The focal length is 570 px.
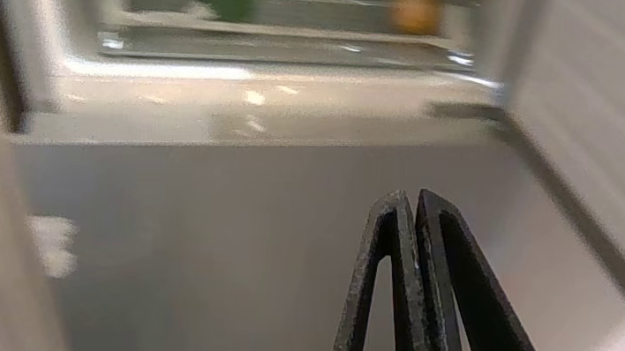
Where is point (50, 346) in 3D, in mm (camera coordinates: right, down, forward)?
(-407, 268, 910)

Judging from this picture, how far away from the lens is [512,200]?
765 mm

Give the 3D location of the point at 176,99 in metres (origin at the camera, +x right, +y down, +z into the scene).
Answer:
(-0.156, -0.088, 0.694)

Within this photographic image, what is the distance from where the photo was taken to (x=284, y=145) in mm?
676

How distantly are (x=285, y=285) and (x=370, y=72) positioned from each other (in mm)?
315

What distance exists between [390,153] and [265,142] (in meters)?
0.153

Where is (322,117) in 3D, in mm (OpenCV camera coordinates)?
(15, -72, 729)

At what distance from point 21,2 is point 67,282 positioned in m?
0.334

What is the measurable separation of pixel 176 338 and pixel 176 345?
0.015m

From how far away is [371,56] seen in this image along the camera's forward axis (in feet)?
2.401

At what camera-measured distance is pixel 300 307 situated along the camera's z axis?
33.03 inches

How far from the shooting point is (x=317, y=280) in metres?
0.808

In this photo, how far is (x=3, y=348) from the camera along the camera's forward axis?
2.953 ft

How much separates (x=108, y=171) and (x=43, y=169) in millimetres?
64

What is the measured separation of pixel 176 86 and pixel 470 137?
357 mm

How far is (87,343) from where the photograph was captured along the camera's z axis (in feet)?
2.659

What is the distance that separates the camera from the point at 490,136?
0.702 m

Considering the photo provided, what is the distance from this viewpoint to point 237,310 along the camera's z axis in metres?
0.819
